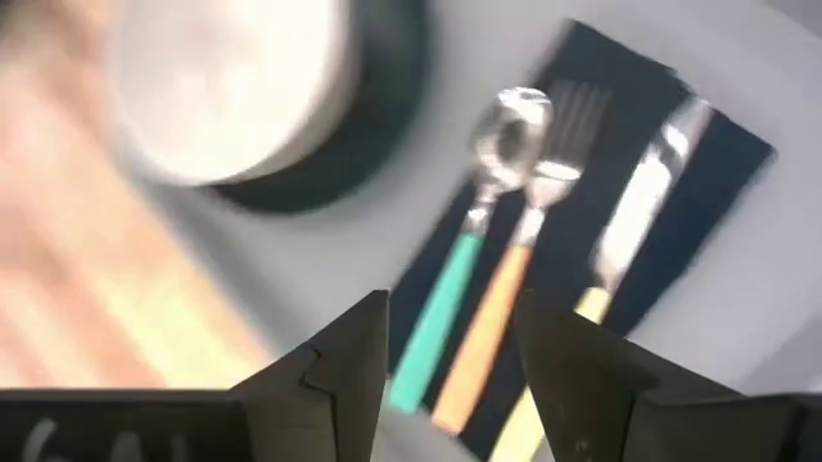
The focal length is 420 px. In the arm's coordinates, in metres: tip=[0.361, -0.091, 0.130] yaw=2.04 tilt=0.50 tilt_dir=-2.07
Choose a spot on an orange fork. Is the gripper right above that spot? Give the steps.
Orange fork: pixel (522, 257)
Where the gripper would land: (499, 279)
Error right in the picture ≈ 0.012 m
Error up in the picture ≈ 0.012 m
Picture right, in the arm's axes = (cos(yaw), sin(yaw)) = (cos(2.04), sin(2.04)) = (-0.452, 0.892)
Picture up, in the arm's axes = (-sin(yaw), cos(yaw)) = (-0.892, -0.452)
Move = error right * picture right + error up * picture up = 0.012 * (-0.452, 0.892) + 0.012 * (-0.892, -0.452) = (-0.016, 0.005) m
Target = tip + move = (0.361, -0.091) + (-0.016, 0.005) = (0.345, -0.086) m
Distance to move = sqrt((-0.016)^2 + 0.005^2) = 0.017 m
Lined up (within 0.02 m)? 0.017 < 0.02, so yes
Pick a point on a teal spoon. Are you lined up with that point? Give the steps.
Teal spoon: pixel (469, 238)
Where the gripper would land: (499, 279)
Error right in the picture ≈ -0.017 m
Error up in the picture ≈ 0.022 m
Picture right, in the arm's axes = (cos(yaw), sin(yaw)) = (cos(2.04), sin(2.04)) = (-0.452, 0.892)
Picture up, in the arm's axes = (-sin(yaw), cos(yaw)) = (-0.892, -0.452)
Move = error right * picture right + error up * picture up = -0.017 * (-0.452, 0.892) + 0.022 * (-0.892, -0.452) = (-0.012, -0.025) m
Target = tip + move = (0.361, -0.091) + (-0.012, -0.025) = (0.349, -0.116) m
Distance to move = sqrt((-0.012)^2 + (-0.025)^2) = 0.028 m
Lined up (within 0.02 m)? 0.028 >= 0.02, so no
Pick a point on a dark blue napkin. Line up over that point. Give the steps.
Dark blue napkin: pixel (726, 173)
Where the gripper would land: (499, 279)
Error right in the picture ≈ 0.108 m
Error up in the picture ≈ 0.052 m
Picture right, in the arm's axes = (cos(yaw), sin(yaw)) = (cos(2.04), sin(2.04)) = (-0.452, 0.892)
Picture up, in the arm's axes = (-sin(yaw), cos(yaw)) = (-0.892, -0.452)
Move = error right * picture right + error up * picture up = 0.108 * (-0.452, 0.892) + 0.052 * (-0.892, -0.452) = (-0.095, 0.073) m
Target = tip + move = (0.361, -0.091) + (-0.095, 0.073) = (0.266, -0.018) m
Distance to move = sqrt((-0.095)^2 + 0.073^2) = 0.120 m
Lined up already (within 0.02 m)? 0.120 >= 0.02, so no
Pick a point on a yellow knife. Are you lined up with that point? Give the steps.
Yellow knife: pixel (617, 257)
Where the gripper would land: (499, 279)
Error right in the picture ≈ 0.059 m
Error up in the picture ≈ 0.012 m
Picture right, in the arm's axes = (cos(yaw), sin(yaw)) = (cos(2.04), sin(2.04)) = (-0.452, 0.892)
Picture up, in the arm's axes = (-sin(yaw), cos(yaw)) = (-0.892, -0.452)
Move = error right * picture right + error up * picture up = 0.059 * (-0.452, 0.892) + 0.012 * (-0.892, -0.452) = (-0.037, 0.047) m
Target = tip + move = (0.361, -0.091) + (-0.037, 0.047) = (0.324, -0.044) m
Distance to move = sqrt((-0.037)^2 + 0.047^2) = 0.060 m
Lined up (within 0.02 m)? 0.060 >= 0.02, so no
